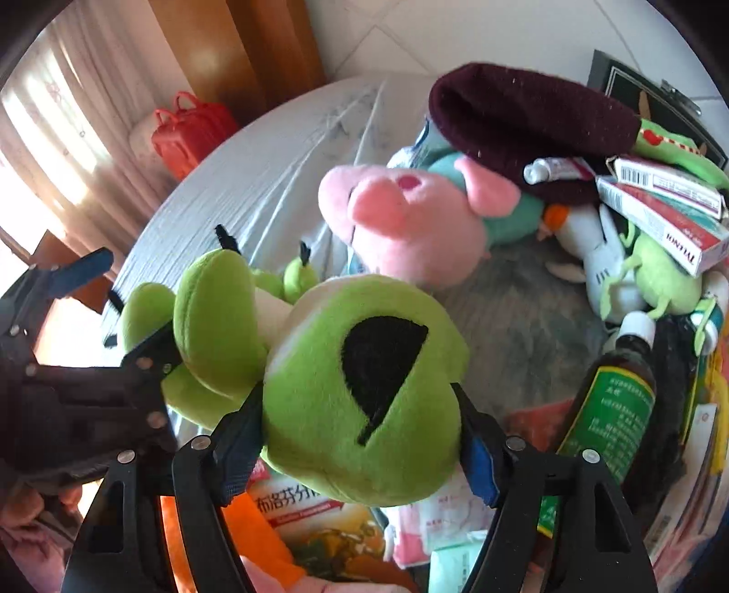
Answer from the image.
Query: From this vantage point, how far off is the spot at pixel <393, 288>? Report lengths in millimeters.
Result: The depth is 109 millimeters.
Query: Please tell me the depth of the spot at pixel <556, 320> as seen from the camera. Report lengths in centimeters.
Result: 19.0 centimeters, roughly.
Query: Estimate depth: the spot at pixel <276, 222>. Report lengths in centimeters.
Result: The depth is 27.0 centimeters.
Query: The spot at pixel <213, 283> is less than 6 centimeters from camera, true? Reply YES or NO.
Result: NO
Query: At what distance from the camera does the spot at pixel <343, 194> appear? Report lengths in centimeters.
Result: 17.5 centimeters from the camera.
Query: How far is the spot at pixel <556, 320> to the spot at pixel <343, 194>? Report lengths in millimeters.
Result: That's roughly 193 millimeters.
